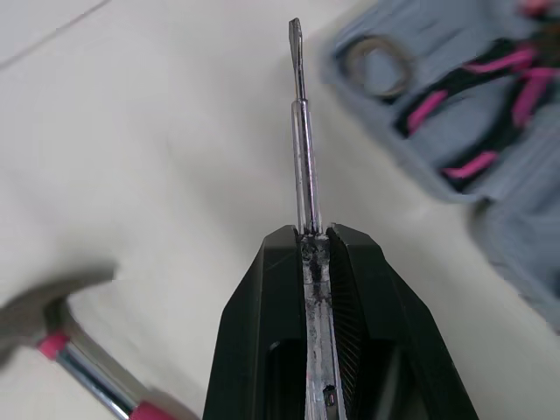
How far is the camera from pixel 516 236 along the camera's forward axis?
0.629ft

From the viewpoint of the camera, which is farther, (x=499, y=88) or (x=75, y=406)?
(x=499, y=88)

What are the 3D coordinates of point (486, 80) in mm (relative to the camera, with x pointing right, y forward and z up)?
(124, 208, 78)

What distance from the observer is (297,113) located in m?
0.108

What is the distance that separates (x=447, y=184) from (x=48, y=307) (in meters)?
0.218

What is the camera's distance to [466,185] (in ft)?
0.613

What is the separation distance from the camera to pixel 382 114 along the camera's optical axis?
0.190 m

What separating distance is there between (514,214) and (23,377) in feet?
0.884

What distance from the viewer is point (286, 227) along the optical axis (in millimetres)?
93

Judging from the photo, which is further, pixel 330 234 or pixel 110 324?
pixel 110 324

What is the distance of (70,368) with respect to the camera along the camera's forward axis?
165mm

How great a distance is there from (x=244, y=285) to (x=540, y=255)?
0.643ft

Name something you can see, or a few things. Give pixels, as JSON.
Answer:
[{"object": "clear-handled screwdriver", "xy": [302, 131]}]

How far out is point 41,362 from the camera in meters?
0.169

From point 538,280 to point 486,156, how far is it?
7.3 centimetres

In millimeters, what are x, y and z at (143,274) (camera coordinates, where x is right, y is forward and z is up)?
(-75, 186, -35)

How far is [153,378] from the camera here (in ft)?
0.565

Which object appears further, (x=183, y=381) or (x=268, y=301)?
(x=183, y=381)
